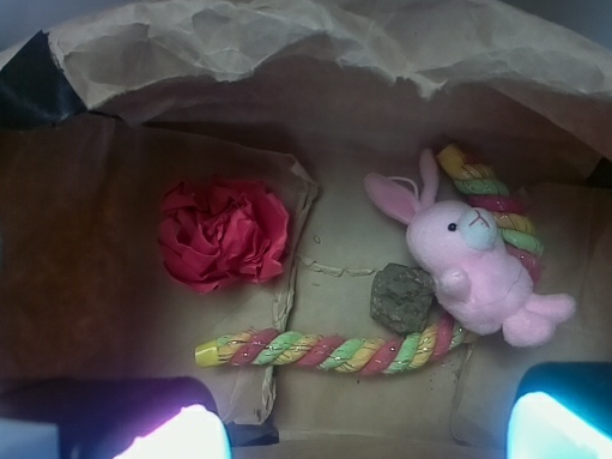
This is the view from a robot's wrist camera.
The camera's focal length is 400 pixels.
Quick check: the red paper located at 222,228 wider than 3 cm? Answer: yes
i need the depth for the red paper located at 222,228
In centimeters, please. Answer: ~17.2 cm
